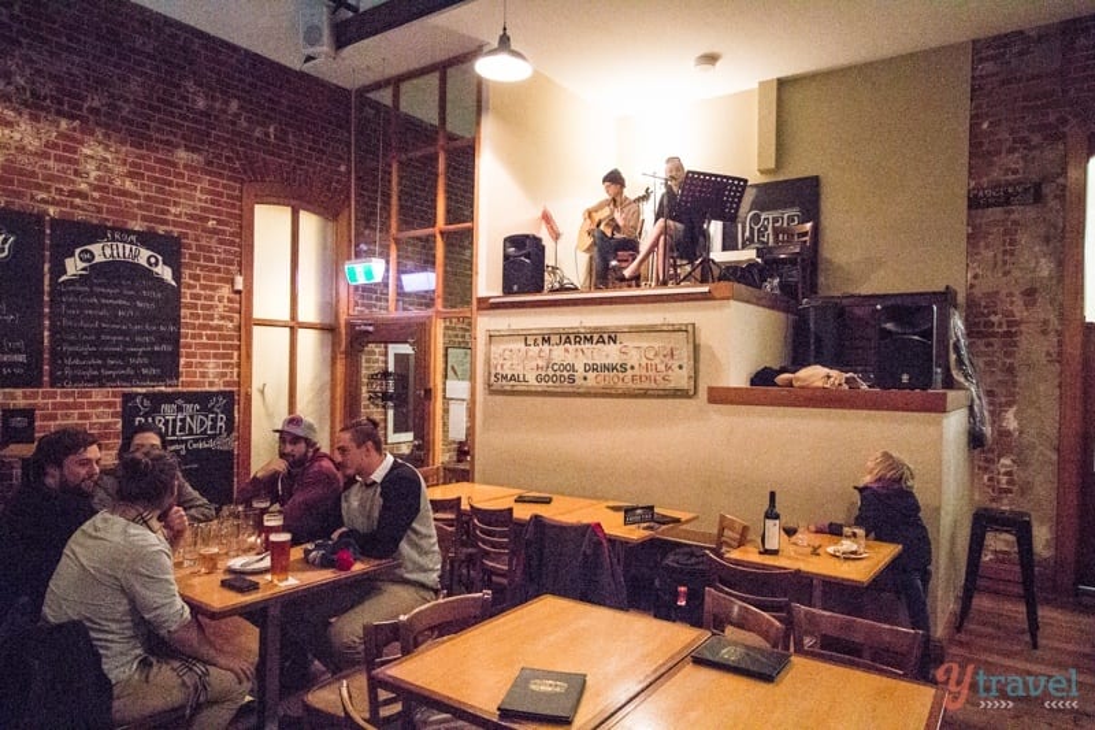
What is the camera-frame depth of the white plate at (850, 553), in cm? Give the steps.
Opposite edges: (826, 551), (867, 553)
Actual size parallel to the image plane ≈ 19.6 cm
Apparent size = √((867 - 826)² + (553 - 551)²) = 41 px
Focal length ≈ 760 px
Distance = focal length × actual size / apparent size = 760 × 19.6 / 41 = 363.3 cm
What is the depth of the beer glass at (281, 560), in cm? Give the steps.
Opposite edges: (280, 531), (282, 583)
Actual size parallel to the image plane ≈ 20.2 cm
Apparent size = √((282 - 280)² + (583 - 531)²) = 52 px
Distance = focal length × actual size / apparent size = 760 × 20.2 / 52 = 295.2 cm
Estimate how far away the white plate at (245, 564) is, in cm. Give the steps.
Opposite edges: (226, 568), (270, 562)
Actual size parallel to the image plane ≈ 18.4 cm
Apparent size = √((270 - 226)² + (568 - 562)²) = 44 px
Distance = focal length × actual size / apparent size = 760 × 18.4 / 44 = 317.8 cm
